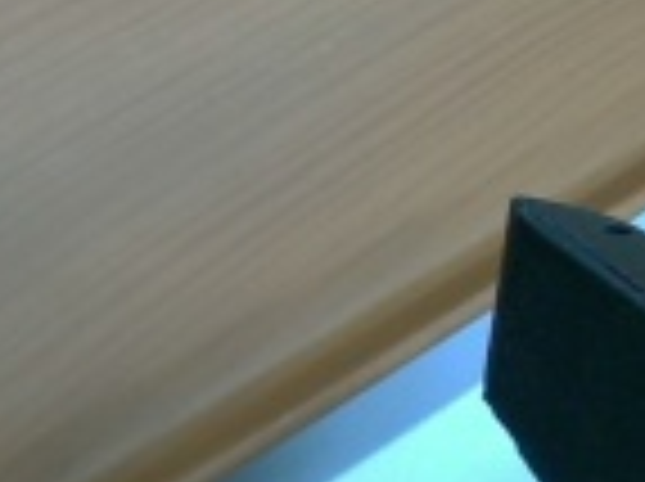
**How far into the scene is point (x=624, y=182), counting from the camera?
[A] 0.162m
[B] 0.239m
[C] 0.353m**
[A] 0.162m

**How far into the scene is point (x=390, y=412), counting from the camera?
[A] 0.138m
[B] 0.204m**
[A] 0.138m

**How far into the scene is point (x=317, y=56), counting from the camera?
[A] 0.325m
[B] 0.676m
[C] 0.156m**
[C] 0.156m

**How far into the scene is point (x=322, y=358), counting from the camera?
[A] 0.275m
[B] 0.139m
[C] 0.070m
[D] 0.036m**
[B] 0.139m

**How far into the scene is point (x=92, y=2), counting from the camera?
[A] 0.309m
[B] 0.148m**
[B] 0.148m

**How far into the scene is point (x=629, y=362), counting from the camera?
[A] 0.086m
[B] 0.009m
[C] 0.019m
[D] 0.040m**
[A] 0.086m

